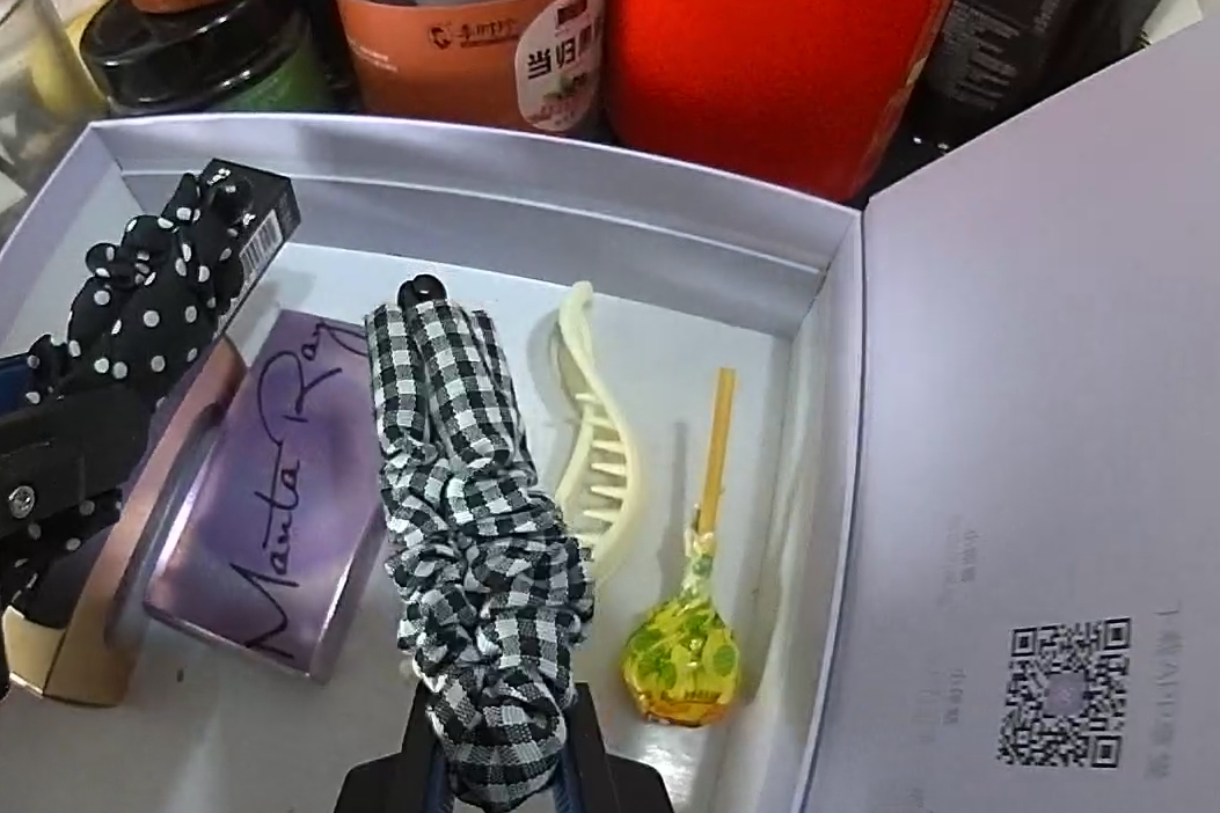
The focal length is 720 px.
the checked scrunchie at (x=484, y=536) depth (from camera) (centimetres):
11.5
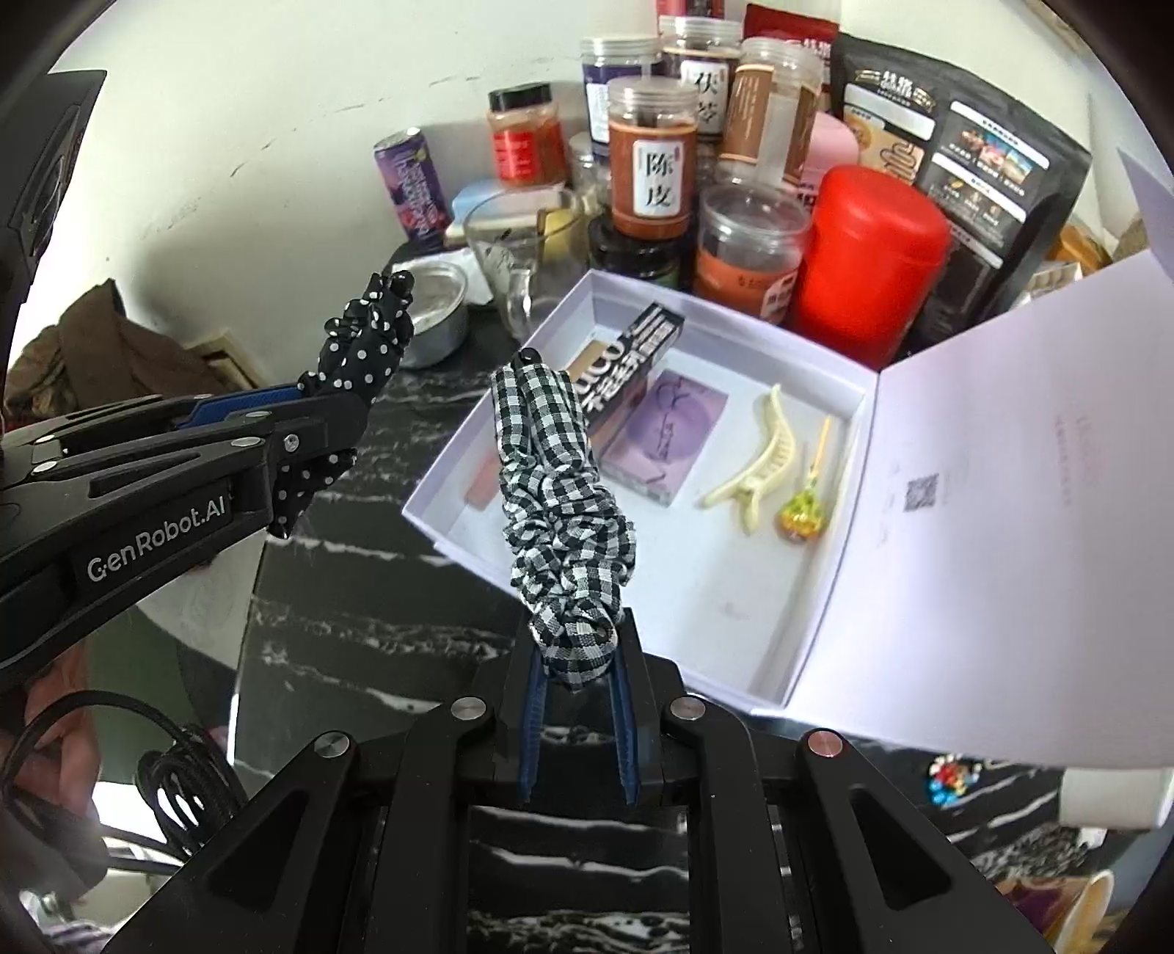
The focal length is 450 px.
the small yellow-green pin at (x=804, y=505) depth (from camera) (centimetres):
24.5
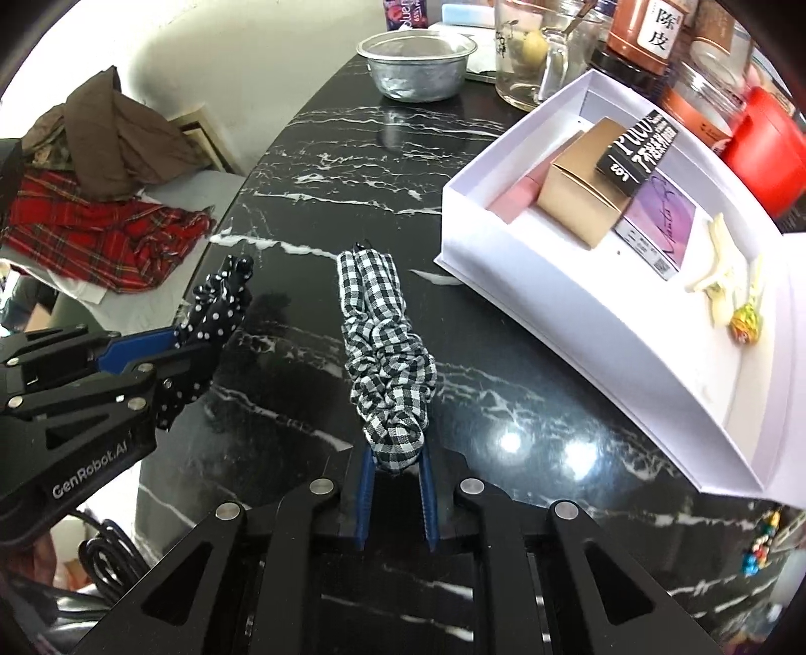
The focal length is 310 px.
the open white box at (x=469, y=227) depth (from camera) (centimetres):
11.4
